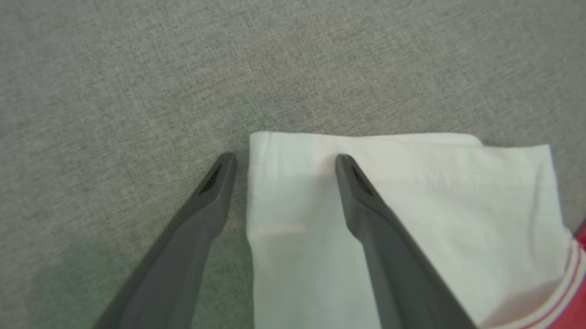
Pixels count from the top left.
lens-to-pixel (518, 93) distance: 13 cm.
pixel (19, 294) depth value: 8 cm.
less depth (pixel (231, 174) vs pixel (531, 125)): Pixel (231, 174).
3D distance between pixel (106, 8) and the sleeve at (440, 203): 16 cm.
